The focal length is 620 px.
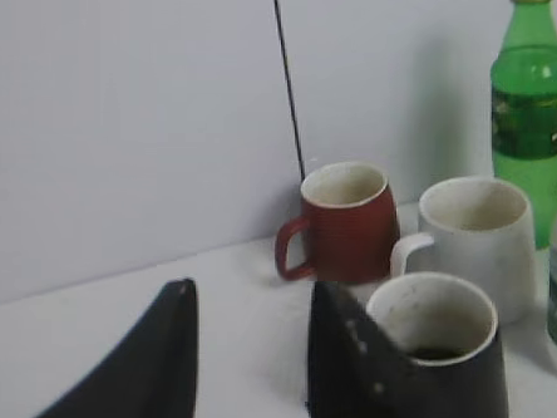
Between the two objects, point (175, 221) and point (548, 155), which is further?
point (175, 221)

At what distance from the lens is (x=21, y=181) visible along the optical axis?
1.882ft

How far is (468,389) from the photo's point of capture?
1.238 ft

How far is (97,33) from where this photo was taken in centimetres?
52.7

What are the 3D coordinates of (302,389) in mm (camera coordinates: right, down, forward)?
(18, 134, 477)

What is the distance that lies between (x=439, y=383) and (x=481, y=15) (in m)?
0.376

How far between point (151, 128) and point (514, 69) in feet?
1.056

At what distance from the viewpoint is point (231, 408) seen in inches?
18.57

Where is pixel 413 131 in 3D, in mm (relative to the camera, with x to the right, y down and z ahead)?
(138, -80, 640)

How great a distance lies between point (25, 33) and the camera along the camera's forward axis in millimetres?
513

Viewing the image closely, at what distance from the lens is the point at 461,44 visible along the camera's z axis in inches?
23.86

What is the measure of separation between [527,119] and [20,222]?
467 millimetres

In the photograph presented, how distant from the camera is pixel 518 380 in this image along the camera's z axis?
0.458 m

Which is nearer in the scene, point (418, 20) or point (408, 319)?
point (408, 319)

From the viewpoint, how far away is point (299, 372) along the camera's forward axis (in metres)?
0.492

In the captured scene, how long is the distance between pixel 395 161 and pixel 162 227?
252 millimetres

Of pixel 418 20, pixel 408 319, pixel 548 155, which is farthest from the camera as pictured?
pixel 418 20

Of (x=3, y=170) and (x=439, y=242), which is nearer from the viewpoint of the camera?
(x=439, y=242)

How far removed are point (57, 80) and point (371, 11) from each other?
0.973 ft

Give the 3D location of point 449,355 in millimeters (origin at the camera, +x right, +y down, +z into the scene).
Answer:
(115, 98, 439)

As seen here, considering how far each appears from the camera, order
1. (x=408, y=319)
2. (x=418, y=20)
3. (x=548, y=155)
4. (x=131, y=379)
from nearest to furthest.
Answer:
(x=131, y=379), (x=408, y=319), (x=548, y=155), (x=418, y=20)

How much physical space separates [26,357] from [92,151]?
0.635 feet

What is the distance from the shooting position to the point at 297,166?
0.632 meters
